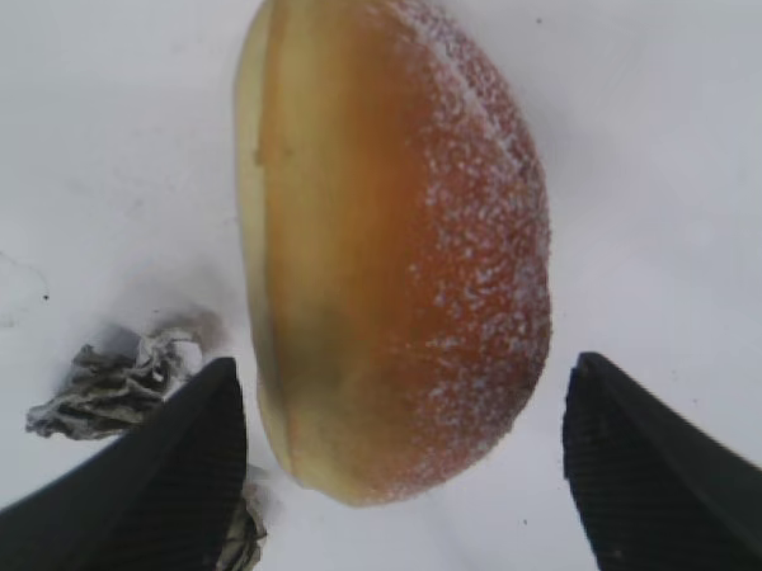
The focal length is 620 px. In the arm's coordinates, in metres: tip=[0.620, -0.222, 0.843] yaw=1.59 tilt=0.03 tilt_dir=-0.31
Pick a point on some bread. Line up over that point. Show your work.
Bread: at (395, 221)
Going straight down, the gripper lands at: (402, 374)
Gap right in the image: about -0.001 m
Gap up in the image: about 0.038 m
Image right, in the arm's axes = (cos(yaw), sin(yaw)) = (cos(1.59), sin(1.59)) = (-0.019, 1.000)
Image up, in the arm's axes = (-sin(yaw), cos(yaw)) = (-1.000, -0.019)
Move = gap right * image right + gap up * image up = -0.001 * (-0.019, 1.000) + 0.038 * (-1.000, -0.019) = (-0.038, -0.002) m
Goal = tip + move = (0.620, -0.222) + (-0.038, -0.002) = (0.582, -0.224) m
Distance to move = sqrt((-0.038)^2 + (-0.002)^2) = 0.038 m
Already lined up (within 0.02 m)? 0.038 >= 0.02, so no
